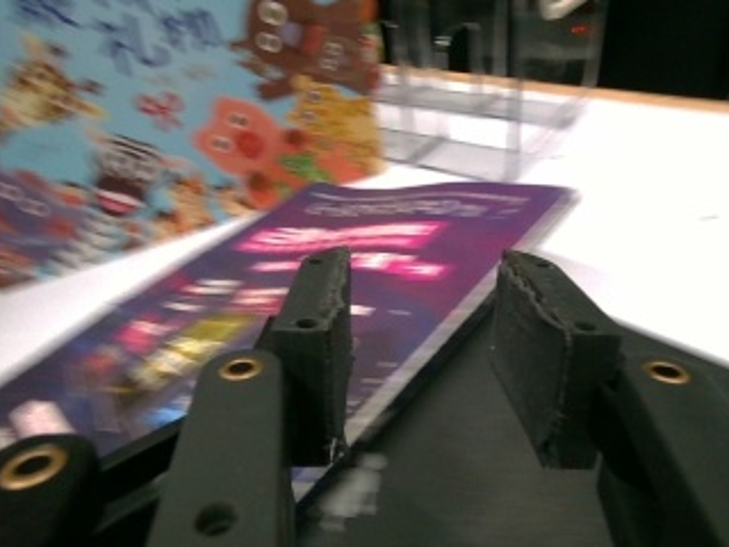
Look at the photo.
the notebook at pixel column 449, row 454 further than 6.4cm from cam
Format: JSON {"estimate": true}
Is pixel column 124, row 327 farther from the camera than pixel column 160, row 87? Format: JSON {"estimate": false}
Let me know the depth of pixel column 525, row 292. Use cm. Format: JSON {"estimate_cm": 8.8}
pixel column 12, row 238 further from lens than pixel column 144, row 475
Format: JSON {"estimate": true}
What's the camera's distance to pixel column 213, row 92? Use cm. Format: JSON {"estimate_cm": 30.1}
